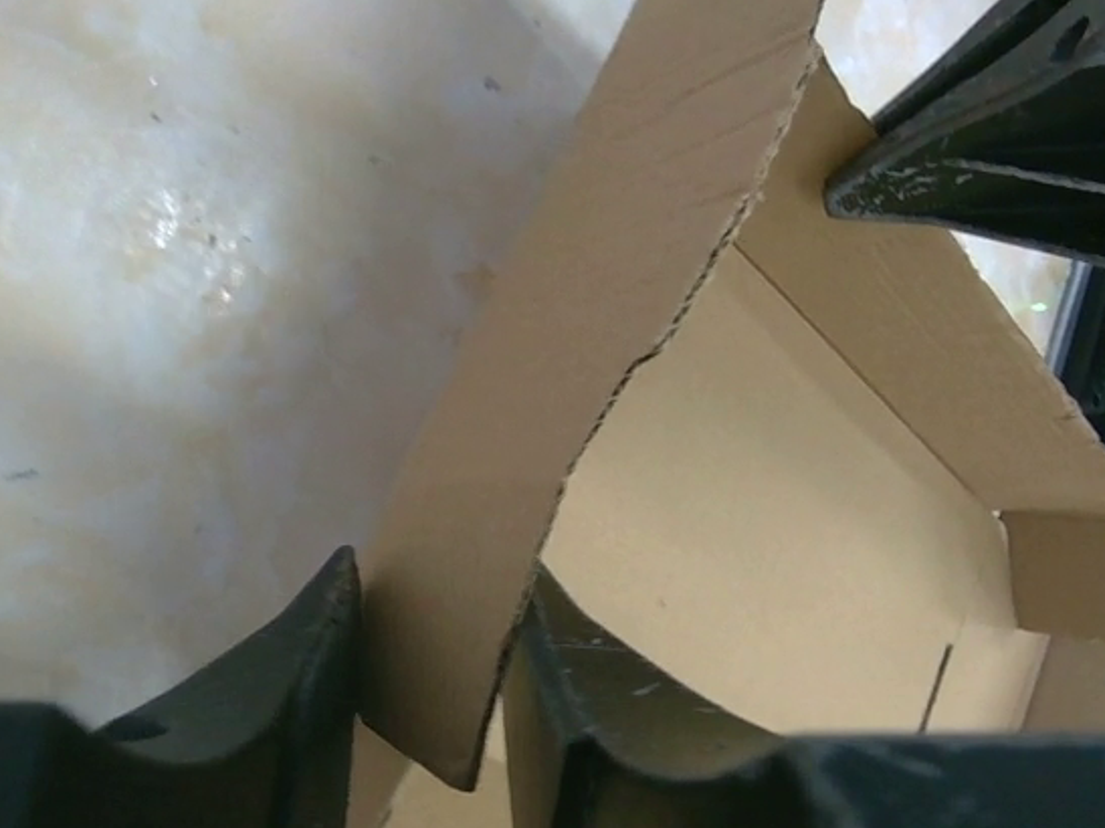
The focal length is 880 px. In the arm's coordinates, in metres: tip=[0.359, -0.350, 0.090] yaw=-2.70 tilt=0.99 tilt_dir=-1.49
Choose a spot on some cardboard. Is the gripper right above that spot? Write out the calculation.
Cardboard: at (839, 511)
Where the gripper would land: (294, 538)
Offset right in the image ≈ 0.212 m
Offset up in the image ≈ 0.003 m
Image right, in the arm's axes = (cos(yaw), sin(yaw)) = (cos(-2.70), sin(-2.70)) = (-0.904, -0.427)
Image up, in the arm's axes = (-sin(yaw), cos(yaw)) = (0.427, -0.904)
Move = offset right × image right + offset up × image up = 0.212 × (-0.904, -0.427) + 0.003 × (0.427, -0.904) = (-0.190, -0.093) m
Target = tip + move = (0.359, -0.350) + (-0.190, -0.093) = (0.169, -0.443) m
Length of the move = √((-0.190)² + (-0.093)²) = 0.212 m
Lined up (within 0.02 m)? 0.212 ≥ 0.02, so no
